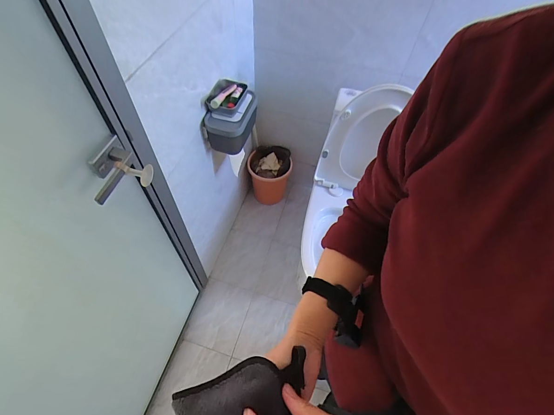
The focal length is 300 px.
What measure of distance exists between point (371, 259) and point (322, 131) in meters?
1.181

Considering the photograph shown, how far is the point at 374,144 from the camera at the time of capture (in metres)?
1.092

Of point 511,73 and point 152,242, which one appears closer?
point 511,73

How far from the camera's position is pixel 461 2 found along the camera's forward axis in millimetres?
974

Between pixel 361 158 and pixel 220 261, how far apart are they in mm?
803

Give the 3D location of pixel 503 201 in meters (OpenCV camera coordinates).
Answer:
(0.140, -0.004, 0.189)

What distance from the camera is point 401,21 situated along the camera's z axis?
973 millimetres

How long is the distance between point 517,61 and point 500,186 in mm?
75

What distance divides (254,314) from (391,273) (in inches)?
44.41

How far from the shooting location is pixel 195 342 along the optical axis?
4.058 ft

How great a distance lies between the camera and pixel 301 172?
5.050ft

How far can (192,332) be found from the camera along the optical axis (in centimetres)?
126.2

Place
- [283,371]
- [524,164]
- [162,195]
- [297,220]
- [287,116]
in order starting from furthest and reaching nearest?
[297,220] > [287,116] > [162,195] > [283,371] > [524,164]

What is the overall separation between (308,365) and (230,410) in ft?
0.352

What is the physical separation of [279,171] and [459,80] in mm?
1266

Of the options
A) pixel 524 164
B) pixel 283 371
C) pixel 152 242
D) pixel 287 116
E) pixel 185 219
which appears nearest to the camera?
pixel 524 164

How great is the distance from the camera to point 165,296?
4.357 ft

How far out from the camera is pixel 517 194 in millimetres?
182

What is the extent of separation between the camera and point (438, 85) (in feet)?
0.726

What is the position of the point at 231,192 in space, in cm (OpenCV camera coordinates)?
(-21.2, -6.9, 137.1)

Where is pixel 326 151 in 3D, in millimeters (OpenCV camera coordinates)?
(182, -209, 1101)

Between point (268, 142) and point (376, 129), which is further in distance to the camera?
point (268, 142)

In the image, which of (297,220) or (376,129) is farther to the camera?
(297,220)
